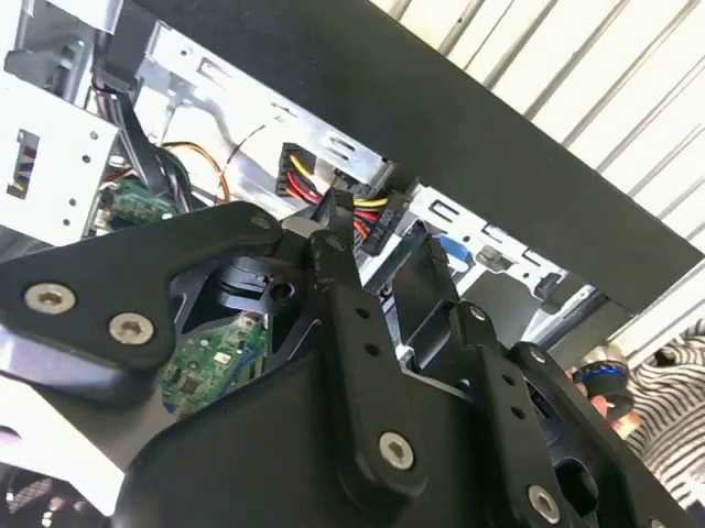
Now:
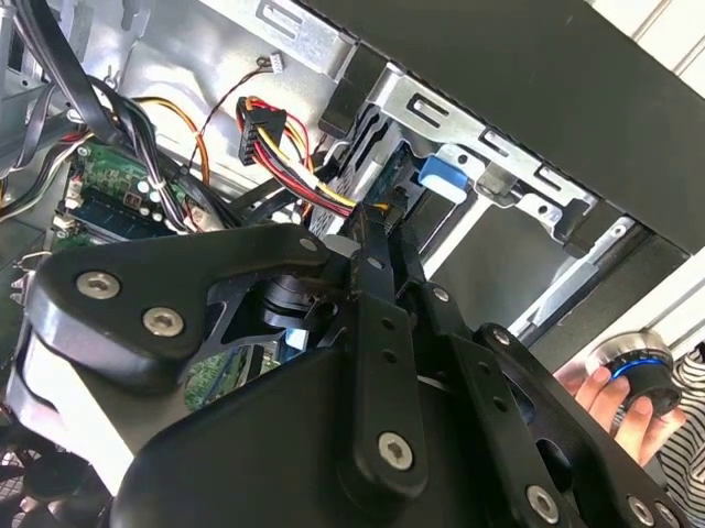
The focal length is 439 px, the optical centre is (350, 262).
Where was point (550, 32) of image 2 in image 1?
[538, 165]
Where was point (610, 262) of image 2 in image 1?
[576, 317]
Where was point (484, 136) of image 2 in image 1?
[485, 229]
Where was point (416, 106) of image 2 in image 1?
[436, 208]
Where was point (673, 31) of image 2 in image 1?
[634, 98]
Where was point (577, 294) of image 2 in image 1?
[551, 339]
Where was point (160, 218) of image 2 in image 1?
hidden
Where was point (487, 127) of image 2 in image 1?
[487, 222]
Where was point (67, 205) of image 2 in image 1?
[99, 234]
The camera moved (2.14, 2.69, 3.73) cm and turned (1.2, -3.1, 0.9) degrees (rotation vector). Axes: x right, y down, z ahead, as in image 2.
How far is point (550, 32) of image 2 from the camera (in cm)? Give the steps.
Match in image 1: (538, 165)
Lens distortion: small
Corrected for the turn = (538, 165) rotated by (-1.2, 3.1, -0.9) degrees = (564, 169)
Parallax in y = 169 - 32 = 137 px
Pixels from centre = 169 - 262 = -93 px
Depth = (focal length * move down - pixels from centre * move ahead) / parallax = (439 * 2.69 - (-93) * 3.73) / 137 = (1180.91 - (-346.89)) / 137 = 1527.8 / 137 = 11.2 cm
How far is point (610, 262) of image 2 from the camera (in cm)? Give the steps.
Match in image 1: (576, 317)
Lens distortion: small
Corrected for the turn = (576, 317) rotated by (-1.2, 3.1, -0.9) degrees = (609, 324)
Parallax in y = 324 - 262 = 62 px
Pixels from centre = 324 - 262 = 62 px
Depth = (focal length * move down - pixels from centre * move ahead) / parallax = (439 * 2.69 - 62 * 3.73) / 62 = (1180.91 - 231.26) / 62 = 949.65 / 62 = 15.3 cm
